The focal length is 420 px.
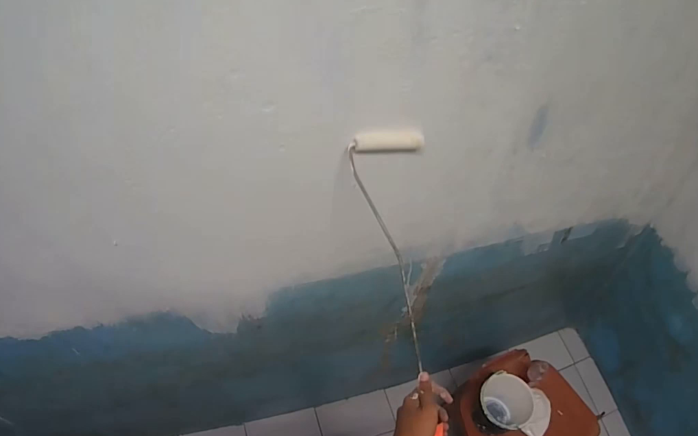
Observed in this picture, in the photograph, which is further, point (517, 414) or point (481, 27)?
point (517, 414)

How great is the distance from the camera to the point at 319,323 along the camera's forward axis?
3.530 feet

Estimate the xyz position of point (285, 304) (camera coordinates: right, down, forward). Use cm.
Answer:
(-14.9, 20.2, 96.9)

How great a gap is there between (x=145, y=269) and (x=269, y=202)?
0.280 m

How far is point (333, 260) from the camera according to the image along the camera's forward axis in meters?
0.883

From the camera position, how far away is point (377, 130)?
653 mm

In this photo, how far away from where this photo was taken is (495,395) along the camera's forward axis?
1212 mm

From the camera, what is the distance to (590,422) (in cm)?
110.4

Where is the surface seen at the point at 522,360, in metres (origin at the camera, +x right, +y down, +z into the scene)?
(0.593, 0.477, 1.292)

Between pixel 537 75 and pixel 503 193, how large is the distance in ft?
0.976

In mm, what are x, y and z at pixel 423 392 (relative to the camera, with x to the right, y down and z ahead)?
(107, 249, 565)

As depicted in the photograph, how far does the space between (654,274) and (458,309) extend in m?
0.807

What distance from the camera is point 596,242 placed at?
1192mm

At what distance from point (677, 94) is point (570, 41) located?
0.391 m

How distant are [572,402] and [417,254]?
0.800 meters

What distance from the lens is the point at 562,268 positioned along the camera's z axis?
1260mm

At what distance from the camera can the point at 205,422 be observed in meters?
1.339

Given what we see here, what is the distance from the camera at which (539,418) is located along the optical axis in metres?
1.131

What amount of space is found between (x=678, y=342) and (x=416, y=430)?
1.296 metres
